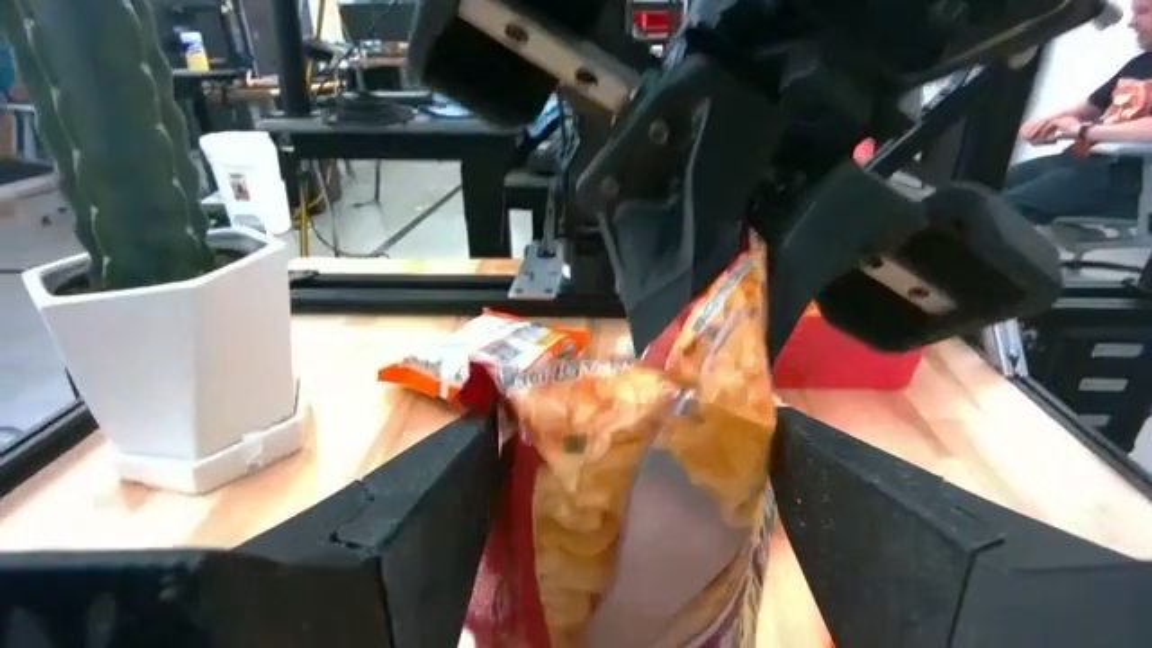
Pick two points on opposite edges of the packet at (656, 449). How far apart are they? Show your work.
True size ≈ 4.5 cm
Edge pixels: (502, 454), (767, 447)
Size in the image = √((767 - 502)² + (454 - 447)²) = 265 px
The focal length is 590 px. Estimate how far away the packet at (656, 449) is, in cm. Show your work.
Depth = focal length × true size / size in the image = 590 × 4.5 / 265 = 10.0 cm
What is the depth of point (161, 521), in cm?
35.0
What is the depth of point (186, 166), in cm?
35.3
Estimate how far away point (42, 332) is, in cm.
254.4
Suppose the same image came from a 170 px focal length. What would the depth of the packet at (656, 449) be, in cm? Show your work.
Depth = focal length × true size / size in the image = 170 × 4.5 / 265 = 2.9 cm
